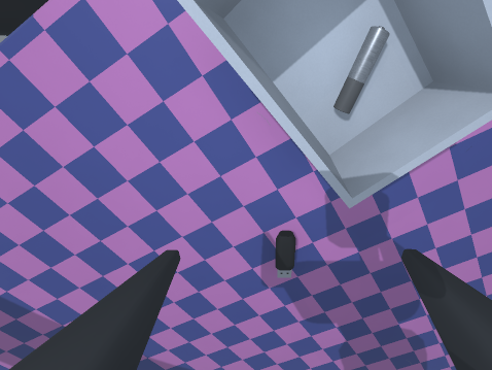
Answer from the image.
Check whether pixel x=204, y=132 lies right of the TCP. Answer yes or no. no
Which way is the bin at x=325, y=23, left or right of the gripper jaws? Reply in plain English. For the bin, it's right.
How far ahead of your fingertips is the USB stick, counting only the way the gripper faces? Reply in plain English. The USB stick is 7.4 cm ahead.
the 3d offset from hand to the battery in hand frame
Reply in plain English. It needs 4.0 cm to the right, 5.9 cm up and 7.3 cm forward.
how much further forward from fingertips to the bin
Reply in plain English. 8.3 cm more.
